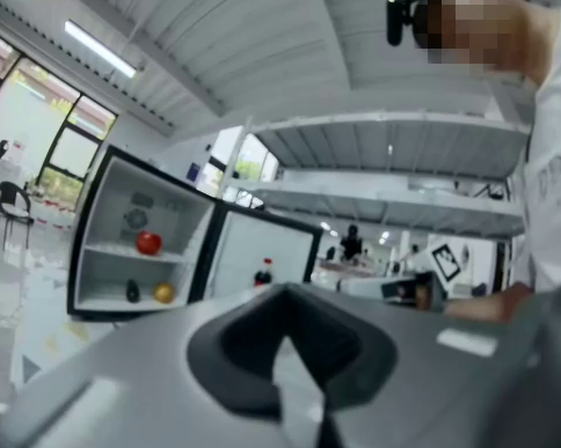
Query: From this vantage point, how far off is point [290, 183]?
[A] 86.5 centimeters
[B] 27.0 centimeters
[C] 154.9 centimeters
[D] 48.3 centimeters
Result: A
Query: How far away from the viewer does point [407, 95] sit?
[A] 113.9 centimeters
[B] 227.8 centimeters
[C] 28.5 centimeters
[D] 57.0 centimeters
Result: A
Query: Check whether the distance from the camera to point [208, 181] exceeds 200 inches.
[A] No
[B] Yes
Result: A
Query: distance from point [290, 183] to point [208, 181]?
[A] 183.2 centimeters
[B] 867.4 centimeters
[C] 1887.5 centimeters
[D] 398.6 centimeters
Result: D
